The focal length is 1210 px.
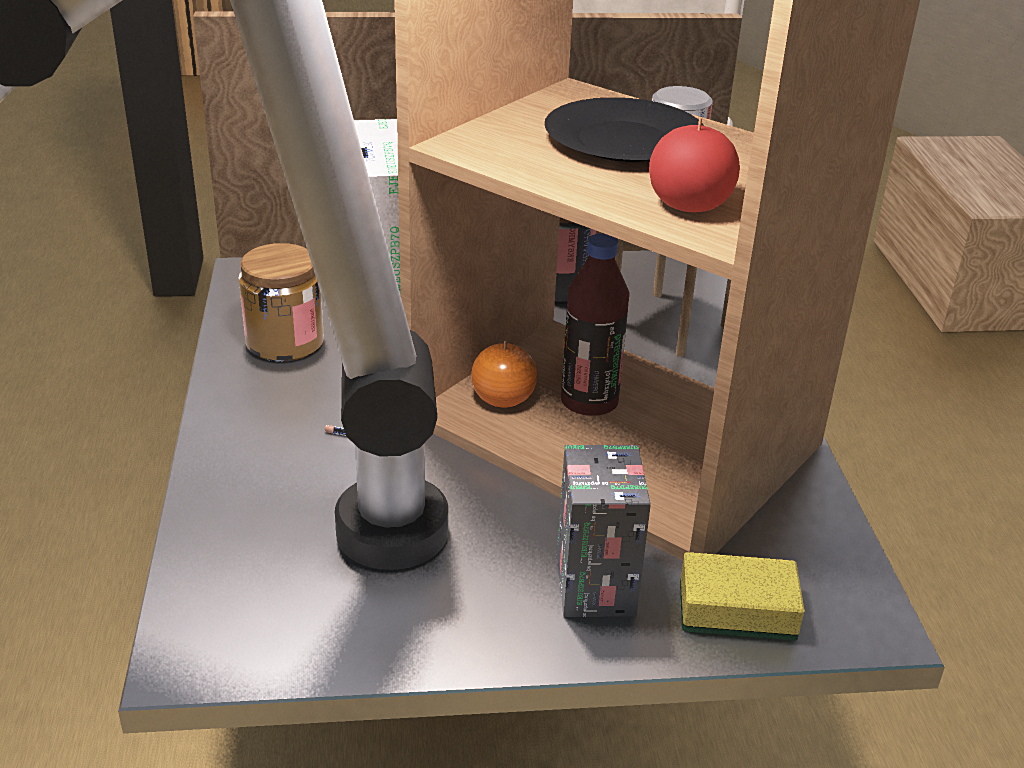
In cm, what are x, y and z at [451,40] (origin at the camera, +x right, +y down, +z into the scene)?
(-5.5, -31.1, 109.4)

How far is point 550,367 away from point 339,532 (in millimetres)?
358

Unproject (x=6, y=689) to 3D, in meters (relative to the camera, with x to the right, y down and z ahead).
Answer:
(-0.722, 0.437, 1.729)

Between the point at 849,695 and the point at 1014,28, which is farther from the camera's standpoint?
the point at 1014,28

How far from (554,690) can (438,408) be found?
384 millimetres

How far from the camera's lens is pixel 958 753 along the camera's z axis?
66.61 inches

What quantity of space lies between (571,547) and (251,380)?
491 mm

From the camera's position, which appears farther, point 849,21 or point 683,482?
point 683,482

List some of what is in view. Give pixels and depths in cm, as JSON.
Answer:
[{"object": "bottle", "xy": [595, 331], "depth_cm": 121.6}, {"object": "plate", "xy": [615, 126], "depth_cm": 115.1}]

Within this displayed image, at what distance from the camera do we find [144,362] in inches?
96.02

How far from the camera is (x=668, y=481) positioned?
3.892 feet

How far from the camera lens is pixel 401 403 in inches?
39.13

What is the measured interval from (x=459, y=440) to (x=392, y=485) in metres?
0.19

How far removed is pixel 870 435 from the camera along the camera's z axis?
231.5cm

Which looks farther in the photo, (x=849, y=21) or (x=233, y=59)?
(x=233, y=59)

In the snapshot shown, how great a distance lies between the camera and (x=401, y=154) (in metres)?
1.11

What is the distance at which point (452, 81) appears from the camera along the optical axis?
3.665 feet

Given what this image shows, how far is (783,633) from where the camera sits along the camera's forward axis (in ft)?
3.37
